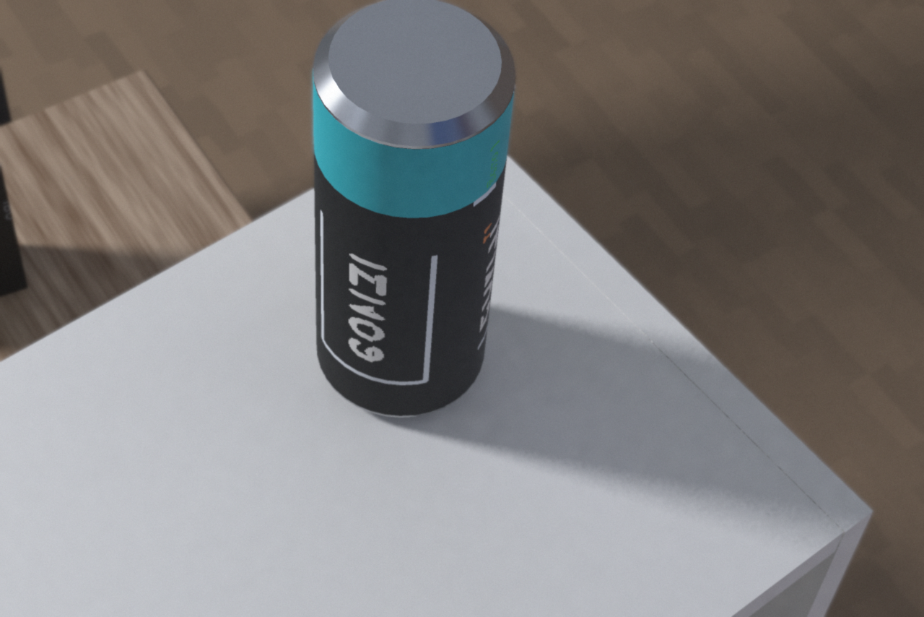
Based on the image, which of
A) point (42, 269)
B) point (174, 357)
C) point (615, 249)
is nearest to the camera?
point (174, 357)

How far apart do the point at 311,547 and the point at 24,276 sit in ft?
1.83

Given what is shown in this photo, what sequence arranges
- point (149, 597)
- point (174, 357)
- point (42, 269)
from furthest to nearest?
point (42, 269)
point (174, 357)
point (149, 597)

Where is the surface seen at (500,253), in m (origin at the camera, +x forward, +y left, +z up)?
(0.614, -0.013, 0.018)

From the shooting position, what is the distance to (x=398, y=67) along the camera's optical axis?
1.567 feet

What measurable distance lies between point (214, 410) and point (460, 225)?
118mm

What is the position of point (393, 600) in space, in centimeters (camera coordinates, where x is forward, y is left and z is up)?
(53.6, 2.0, -8.4)

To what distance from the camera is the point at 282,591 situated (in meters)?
0.54

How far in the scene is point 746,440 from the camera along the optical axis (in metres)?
0.58

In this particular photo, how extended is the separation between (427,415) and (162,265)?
1.770 ft

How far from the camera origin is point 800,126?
200.7cm

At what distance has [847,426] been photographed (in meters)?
1.78

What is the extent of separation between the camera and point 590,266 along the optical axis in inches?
24.11

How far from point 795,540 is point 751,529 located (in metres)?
0.01

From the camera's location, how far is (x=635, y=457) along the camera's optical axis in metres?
0.57

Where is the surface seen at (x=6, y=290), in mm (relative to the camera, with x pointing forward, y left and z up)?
(1059, 261, 10)

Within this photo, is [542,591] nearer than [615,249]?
Yes

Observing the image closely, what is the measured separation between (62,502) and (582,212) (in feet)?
4.59

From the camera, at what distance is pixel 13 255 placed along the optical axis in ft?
3.41

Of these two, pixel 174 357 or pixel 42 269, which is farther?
pixel 42 269

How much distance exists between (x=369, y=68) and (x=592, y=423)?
15.3 centimetres

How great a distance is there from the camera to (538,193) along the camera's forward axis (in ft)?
2.07
